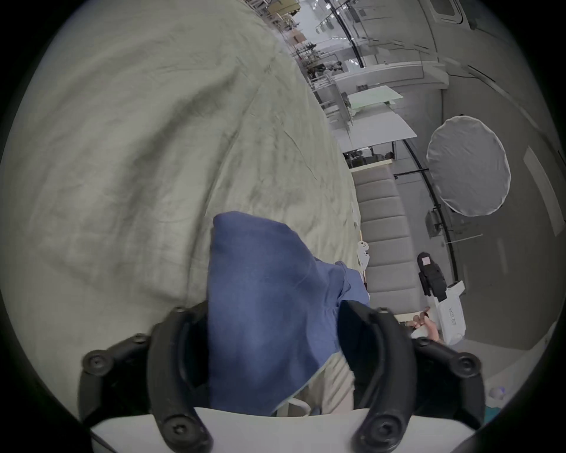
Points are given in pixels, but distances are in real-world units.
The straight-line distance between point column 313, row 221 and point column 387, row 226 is 0.96 meters.
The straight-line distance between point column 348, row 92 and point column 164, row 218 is 6.34 meters.
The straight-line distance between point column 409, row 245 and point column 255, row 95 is 1.12 meters.
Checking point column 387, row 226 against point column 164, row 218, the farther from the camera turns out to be point column 387, row 226.
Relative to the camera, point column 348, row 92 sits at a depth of 4.05 meters.
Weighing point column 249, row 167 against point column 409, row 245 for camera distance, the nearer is point column 249, row 167.
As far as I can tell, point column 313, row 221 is 0.27 meters from the camera.
